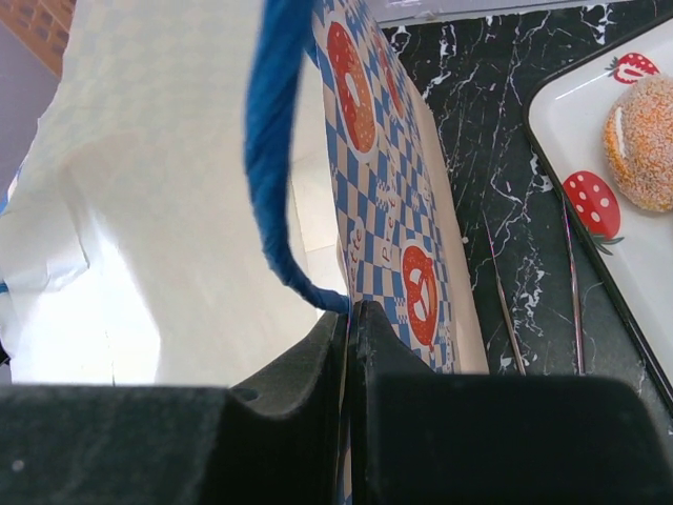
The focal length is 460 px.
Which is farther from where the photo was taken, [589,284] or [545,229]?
[545,229]

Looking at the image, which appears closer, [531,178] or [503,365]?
[503,365]

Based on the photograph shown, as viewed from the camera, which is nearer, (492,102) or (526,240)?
(526,240)

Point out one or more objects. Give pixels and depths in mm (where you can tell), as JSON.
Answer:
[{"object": "strawberry-print tray", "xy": [604, 284], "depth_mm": 355}, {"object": "blue cord handle", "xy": [272, 158]}, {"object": "sugared roll", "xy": [649, 137], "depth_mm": 319}]

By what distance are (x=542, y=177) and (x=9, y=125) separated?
2.043ft

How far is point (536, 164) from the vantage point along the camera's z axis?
1.349 feet

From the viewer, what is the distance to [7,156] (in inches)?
23.39

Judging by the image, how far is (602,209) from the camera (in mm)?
369

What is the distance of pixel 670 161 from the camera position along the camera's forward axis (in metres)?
0.312

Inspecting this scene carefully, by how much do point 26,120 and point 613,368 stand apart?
0.709 meters

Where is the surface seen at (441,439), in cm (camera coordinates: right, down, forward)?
(0.7, 1.3, 3.1)

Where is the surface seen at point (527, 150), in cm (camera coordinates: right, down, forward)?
(18.2, -9.7, 42.0)

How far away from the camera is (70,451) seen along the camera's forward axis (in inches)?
1.27

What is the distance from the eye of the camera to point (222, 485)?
0.136 ft

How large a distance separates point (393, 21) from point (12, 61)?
0.463 meters

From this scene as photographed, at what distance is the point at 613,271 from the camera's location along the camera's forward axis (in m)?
0.347

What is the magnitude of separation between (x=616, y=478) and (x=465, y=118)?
0.474m

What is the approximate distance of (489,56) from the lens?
1.538ft
